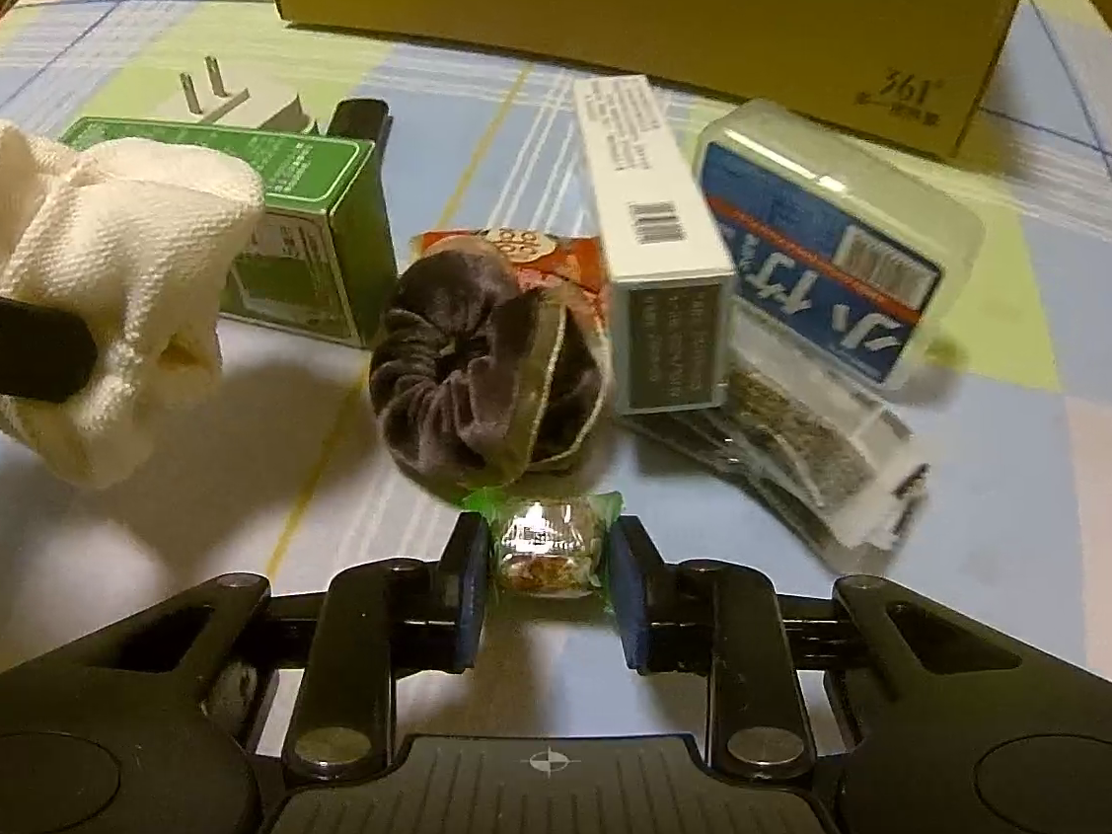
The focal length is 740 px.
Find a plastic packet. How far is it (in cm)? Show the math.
Position in the image: (547, 544)
Endpoints: (538, 595), (541, 498)
Span in pixels = √((541 - 538)² + (595 - 498)²) = 97 px
Physical span ≈ 1.9 cm
Depth = focal length · physical span / span in pixels = 740 · 1.9 / 97 = 14.5 cm
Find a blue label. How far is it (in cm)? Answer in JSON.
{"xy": [815, 267], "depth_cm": 19.9}
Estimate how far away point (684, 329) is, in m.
0.16
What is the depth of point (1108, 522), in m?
0.18
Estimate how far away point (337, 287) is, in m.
0.20
